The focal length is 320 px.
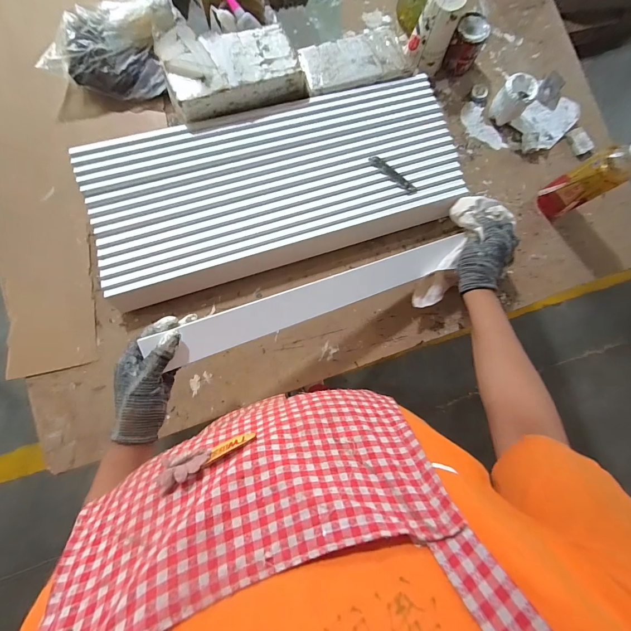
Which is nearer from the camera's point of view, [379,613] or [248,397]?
[379,613]

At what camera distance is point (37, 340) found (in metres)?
0.53

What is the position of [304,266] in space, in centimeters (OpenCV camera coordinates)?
(-2.1, -9.3, 60.8)

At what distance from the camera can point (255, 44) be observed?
21.84 inches

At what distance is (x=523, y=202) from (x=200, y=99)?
648mm

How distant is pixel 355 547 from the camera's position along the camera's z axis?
16.2cm

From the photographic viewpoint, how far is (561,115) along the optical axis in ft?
2.26

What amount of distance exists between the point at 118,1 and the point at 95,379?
0.66 metres

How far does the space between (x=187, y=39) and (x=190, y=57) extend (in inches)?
0.92

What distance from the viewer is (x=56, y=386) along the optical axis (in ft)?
1.72

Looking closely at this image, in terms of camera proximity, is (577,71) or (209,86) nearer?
(209,86)

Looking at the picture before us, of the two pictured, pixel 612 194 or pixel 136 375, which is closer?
pixel 136 375

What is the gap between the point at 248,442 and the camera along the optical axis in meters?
0.22

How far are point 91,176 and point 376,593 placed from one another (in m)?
0.67

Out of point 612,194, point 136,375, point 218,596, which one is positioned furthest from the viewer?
point 612,194

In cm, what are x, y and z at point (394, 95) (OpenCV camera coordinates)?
(15.3, -42.4, 61.8)

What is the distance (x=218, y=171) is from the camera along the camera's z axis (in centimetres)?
58.5

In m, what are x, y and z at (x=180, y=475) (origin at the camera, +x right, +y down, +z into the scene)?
(-0.084, 0.100, 0.200)

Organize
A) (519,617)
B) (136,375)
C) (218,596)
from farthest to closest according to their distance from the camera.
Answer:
1. (136,375)
2. (218,596)
3. (519,617)

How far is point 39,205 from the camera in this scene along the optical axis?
1.825ft

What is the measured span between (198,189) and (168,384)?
34.7cm

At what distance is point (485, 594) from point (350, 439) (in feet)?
0.33

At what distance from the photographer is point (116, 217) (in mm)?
540
